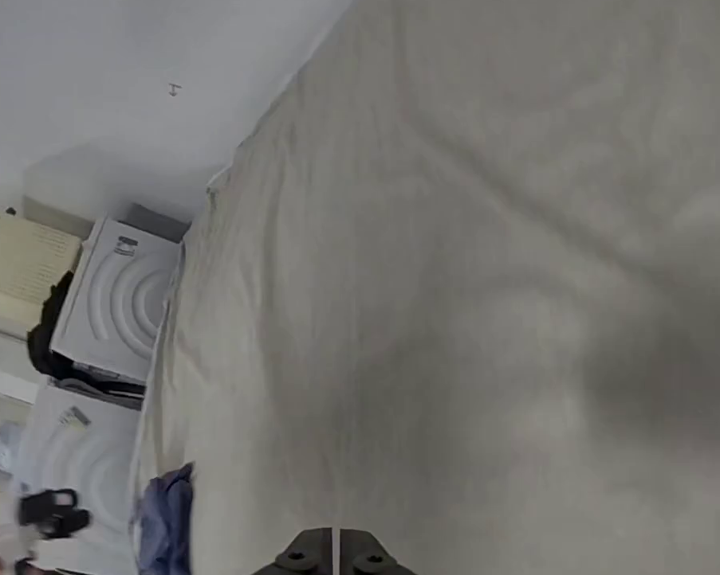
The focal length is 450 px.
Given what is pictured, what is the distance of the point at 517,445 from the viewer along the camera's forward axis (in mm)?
210

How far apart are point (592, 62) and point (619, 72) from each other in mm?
26

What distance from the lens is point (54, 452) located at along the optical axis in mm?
1142

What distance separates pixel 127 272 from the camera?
1.474m

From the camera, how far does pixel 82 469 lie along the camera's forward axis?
116.0cm

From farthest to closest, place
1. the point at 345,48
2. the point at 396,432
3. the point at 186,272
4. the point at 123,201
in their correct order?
the point at 123,201
the point at 186,272
the point at 345,48
the point at 396,432

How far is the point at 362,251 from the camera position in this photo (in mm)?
406

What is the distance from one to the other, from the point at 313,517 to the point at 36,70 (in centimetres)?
146.2

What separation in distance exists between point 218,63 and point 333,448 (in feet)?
3.644

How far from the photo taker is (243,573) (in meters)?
0.388

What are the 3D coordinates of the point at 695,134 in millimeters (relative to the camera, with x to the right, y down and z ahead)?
(160, -78, 173)

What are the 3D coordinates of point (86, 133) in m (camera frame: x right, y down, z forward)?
(-0.907, -0.547, 1.303)

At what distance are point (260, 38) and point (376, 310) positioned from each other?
38.32 inches

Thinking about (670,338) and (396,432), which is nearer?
(670,338)

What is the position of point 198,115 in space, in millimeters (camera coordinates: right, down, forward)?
(-476, -532, 1261)

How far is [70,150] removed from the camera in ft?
4.506

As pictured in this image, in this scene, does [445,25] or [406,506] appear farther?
[445,25]

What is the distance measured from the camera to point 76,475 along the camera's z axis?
45.06 inches

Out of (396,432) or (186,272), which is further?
(186,272)

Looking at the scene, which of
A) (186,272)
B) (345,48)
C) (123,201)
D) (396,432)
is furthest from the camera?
(123,201)

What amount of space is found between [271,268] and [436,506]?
42.7 cm

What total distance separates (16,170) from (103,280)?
669 millimetres

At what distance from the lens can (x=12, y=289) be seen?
4.597ft
